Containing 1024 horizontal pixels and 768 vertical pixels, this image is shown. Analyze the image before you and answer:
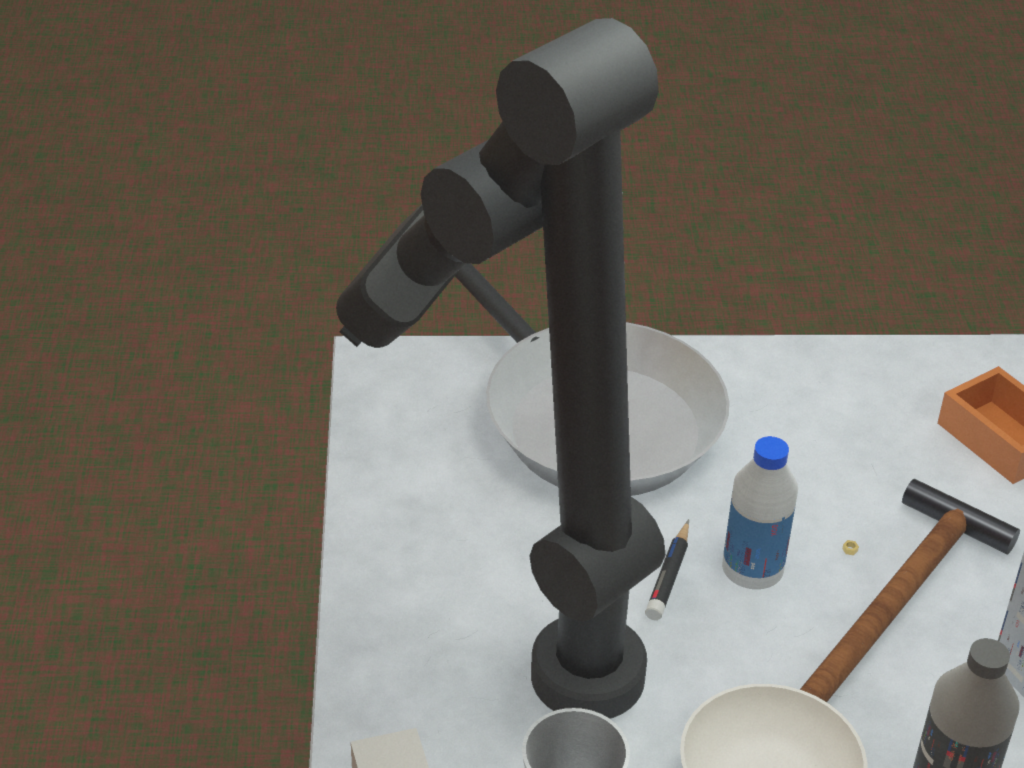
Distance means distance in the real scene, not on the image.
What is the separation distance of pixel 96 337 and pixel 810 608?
1.590 m

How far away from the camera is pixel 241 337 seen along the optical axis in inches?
116.58

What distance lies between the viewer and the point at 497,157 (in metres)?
1.309

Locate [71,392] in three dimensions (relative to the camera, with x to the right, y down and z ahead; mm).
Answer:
(-674, 13, 2851)

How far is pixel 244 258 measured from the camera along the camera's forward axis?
3118 millimetres

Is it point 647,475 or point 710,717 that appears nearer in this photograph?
point 710,717

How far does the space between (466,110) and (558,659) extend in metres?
2.036

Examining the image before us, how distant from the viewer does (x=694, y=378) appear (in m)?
1.892

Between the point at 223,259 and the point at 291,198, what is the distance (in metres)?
0.205

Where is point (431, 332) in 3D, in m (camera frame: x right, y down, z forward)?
(-0.129, -0.082, 2.983)

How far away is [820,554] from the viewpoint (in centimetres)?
174.4

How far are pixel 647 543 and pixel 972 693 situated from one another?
0.277m

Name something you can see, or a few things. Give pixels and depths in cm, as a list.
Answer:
- tray (989, 420): 183.1 cm
- marker (668, 574): 169.8 cm

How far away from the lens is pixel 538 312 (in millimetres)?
3029

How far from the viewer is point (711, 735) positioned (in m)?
1.558

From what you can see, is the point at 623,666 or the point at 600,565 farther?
the point at 623,666

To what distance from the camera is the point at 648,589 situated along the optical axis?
5.592 feet

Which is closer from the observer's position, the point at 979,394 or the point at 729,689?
the point at 729,689
